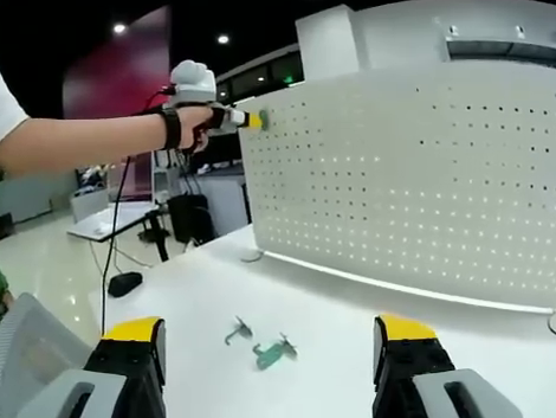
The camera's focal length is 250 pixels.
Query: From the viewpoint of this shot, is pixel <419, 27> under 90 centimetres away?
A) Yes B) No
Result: B) No
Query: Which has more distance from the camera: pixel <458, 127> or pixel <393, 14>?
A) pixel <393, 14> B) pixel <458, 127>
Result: A) pixel <393, 14>
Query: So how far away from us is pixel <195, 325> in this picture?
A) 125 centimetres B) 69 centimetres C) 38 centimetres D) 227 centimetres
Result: C) 38 centimetres
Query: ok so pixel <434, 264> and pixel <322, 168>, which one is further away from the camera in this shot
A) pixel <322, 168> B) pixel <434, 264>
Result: A) pixel <322, 168>
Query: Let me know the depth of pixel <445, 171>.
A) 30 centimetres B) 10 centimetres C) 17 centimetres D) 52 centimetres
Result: A) 30 centimetres
